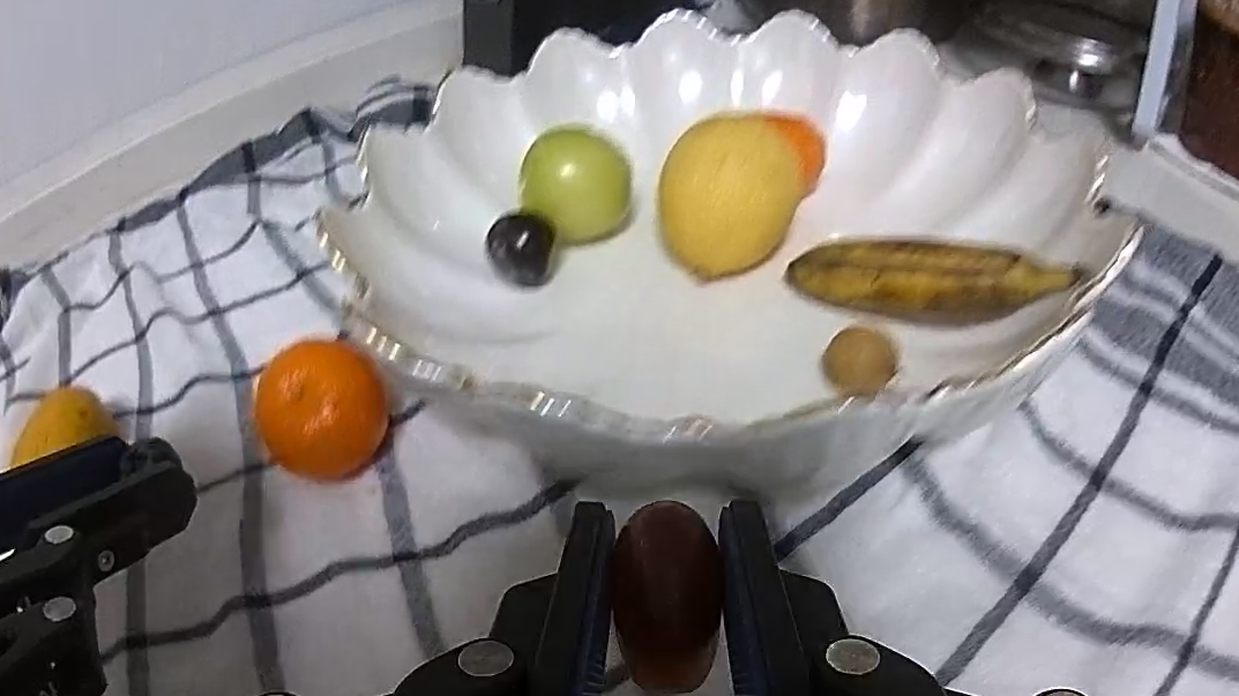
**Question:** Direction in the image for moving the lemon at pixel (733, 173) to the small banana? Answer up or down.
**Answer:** down

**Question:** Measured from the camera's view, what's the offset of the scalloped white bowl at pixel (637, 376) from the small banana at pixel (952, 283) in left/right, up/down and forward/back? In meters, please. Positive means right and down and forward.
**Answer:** -0.104, +0.031, +0.020

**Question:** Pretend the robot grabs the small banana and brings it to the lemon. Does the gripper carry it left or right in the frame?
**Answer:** left

